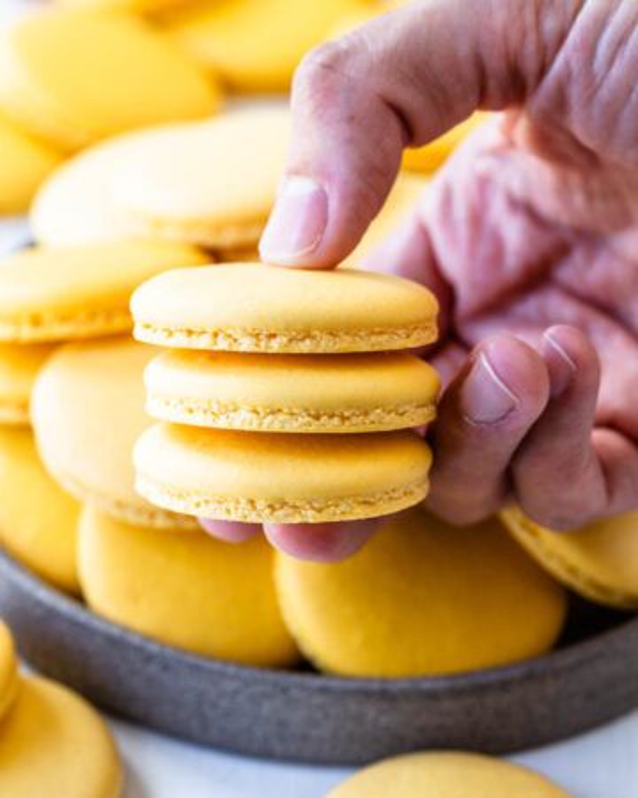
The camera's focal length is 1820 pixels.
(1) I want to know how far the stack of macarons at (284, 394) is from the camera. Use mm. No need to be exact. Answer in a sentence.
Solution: I'd say 266 mm.
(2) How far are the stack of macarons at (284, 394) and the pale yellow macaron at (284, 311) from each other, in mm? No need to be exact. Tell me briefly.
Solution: Approximately 12 mm.
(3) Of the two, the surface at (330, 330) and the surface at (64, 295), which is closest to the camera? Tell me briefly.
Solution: The surface at (330, 330).
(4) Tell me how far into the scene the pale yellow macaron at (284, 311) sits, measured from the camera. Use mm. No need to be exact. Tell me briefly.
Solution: About 267 mm from the camera.
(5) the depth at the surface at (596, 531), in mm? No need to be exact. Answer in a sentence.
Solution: That's 345 mm.
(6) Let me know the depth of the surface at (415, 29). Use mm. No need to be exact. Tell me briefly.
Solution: 310 mm, roughly.
